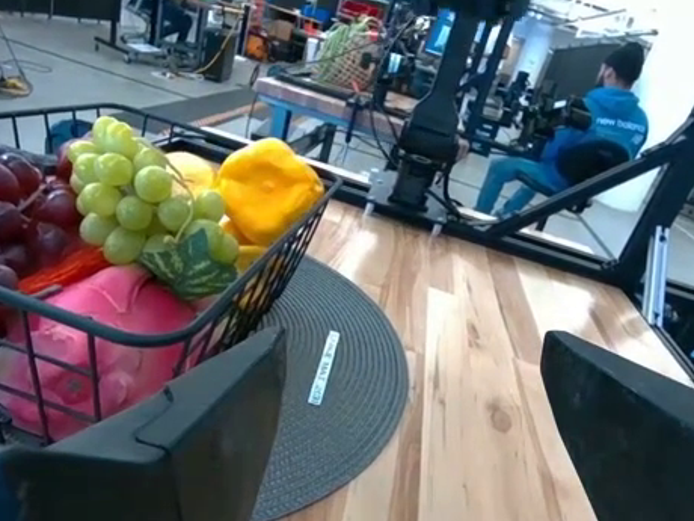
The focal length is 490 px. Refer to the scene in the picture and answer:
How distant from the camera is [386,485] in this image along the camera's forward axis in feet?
1.00

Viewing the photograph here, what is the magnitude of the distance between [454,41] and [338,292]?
0.39 metres

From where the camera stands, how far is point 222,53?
4187 millimetres

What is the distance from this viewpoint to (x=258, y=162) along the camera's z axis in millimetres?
344

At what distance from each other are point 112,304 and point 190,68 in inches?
180.22

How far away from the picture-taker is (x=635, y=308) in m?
0.69

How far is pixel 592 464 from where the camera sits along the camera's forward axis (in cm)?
8.5

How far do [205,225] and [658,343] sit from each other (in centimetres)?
59.0

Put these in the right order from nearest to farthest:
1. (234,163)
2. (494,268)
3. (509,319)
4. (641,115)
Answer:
(234,163)
(509,319)
(494,268)
(641,115)

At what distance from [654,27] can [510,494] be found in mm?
4335

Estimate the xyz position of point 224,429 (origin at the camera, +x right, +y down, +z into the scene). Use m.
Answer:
(-0.018, 0.025, 0.072)

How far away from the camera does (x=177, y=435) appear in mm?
62

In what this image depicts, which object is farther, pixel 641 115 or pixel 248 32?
pixel 248 32

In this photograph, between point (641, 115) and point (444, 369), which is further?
point (641, 115)

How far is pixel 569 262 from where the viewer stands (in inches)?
29.52

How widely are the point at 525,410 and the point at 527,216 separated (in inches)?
15.73

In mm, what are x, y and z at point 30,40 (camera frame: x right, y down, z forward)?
(-2505, -1751, 4063)

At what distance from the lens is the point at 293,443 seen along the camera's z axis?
0.32 meters

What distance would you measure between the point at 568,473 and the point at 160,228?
0.33 m

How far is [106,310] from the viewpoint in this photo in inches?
9.69

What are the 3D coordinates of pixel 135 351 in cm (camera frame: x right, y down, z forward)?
(-10.3, 4.4, 24.4)

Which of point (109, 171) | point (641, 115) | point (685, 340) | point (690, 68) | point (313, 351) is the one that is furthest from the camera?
point (690, 68)

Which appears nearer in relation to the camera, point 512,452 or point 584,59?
point 512,452
